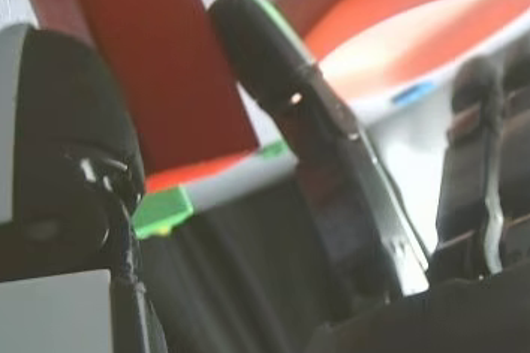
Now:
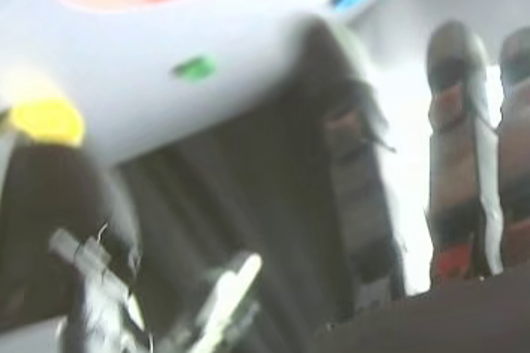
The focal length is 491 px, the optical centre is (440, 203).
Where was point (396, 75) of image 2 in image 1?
[427, 158]
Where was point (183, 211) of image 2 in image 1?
[210, 280]
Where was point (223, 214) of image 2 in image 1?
[247, 283]
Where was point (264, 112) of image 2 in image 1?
[290, 188]
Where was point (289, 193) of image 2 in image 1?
[309, 264]
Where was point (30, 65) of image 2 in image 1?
hidden
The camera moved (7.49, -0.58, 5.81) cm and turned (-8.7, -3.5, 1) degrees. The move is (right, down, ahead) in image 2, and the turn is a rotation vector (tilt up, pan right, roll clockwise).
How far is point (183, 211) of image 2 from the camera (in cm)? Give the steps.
In image 1: (210, 280)
Lens distortion: small
Corrected for the turn = (210, 280) rotated by (8.7, 3.5, -1) degrees = (249, 207)
Parallax in x = 249 − 183 = 66 px
Pixels from centre = 249 − 440 = -191 px
Depth = (focal length × move right − pixels from centre × move ahead) / parallax = (491 × 7.49 − (-191) × 5.81) / 66 = (3677.59 − (-1109.71)) / 66 = 4787.3 / 66 = 72.5 cm
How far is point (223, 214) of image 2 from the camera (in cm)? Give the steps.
In image 1: (247, 283)
Lens distortion: small
Corrected for the turn = (247, 283) rotated by (8.7, 3.5, -1) degrees = (284, 210)
Parallax in x = 284 − 223 = 61 px
Pixels from centre = 284 − 440 = -156 px
Depth = (focal length × move right − pixels from centre × move ahead) / parallax = (491 × 7.49 − (-156) × 5.81) / 61 = (3677.59 − (-906.36)) / 61 = 4583.95 / 61 = 75.1 cm
